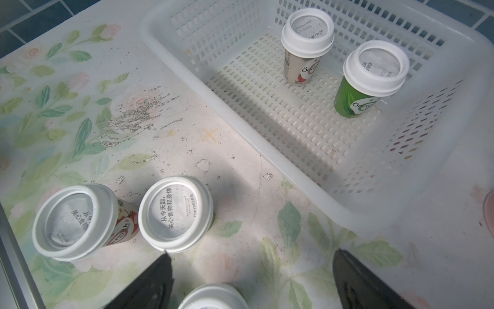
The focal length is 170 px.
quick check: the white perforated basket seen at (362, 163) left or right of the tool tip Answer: right
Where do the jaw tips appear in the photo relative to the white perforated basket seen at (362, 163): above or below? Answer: below
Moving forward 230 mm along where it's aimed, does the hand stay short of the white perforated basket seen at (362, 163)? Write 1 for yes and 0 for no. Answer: 0
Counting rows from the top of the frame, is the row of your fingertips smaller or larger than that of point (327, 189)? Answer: larger
